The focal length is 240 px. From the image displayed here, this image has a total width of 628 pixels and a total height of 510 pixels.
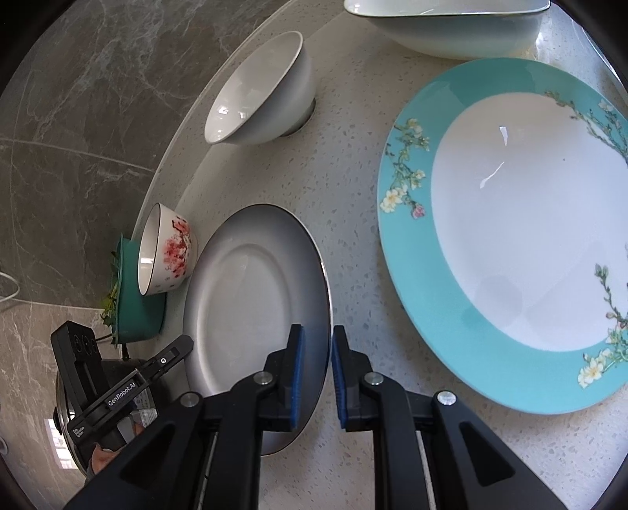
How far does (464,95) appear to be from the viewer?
9.1 cm

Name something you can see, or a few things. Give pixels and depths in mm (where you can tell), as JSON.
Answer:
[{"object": "metal pot", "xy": [61, 426]}, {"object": "teal-rimmed plate", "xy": [506, 235], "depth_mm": 86}, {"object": "wide pale bowl", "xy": [451, 28]}, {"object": "small white bowl", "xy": [258, 90], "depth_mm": 200}]

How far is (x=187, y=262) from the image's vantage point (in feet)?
0.84

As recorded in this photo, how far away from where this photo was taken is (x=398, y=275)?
0.11m

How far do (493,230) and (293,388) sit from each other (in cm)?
11.1

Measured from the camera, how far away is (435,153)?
0.10m

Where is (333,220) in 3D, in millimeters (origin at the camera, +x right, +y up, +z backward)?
(12, 33, -157)

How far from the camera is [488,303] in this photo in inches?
3.48

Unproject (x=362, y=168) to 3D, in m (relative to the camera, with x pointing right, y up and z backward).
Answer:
(0.031, 0.067, -0.146)

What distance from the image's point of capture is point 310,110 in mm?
174

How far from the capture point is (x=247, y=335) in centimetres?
19.8

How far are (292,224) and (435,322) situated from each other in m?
0.11

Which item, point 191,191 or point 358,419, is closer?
point 358,419

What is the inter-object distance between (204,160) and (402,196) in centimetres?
33.4

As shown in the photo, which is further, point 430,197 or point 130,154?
point 130,154

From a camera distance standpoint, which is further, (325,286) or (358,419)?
(325,286)

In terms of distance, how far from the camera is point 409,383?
0.370 ft

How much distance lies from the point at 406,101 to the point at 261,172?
151mm
